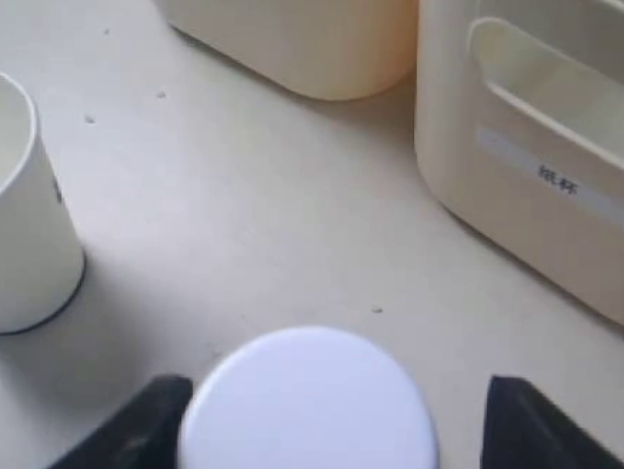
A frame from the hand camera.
The cream bin at x=613, y=67 closer than 3.5 inches to the fingertips? (yes/no)
no

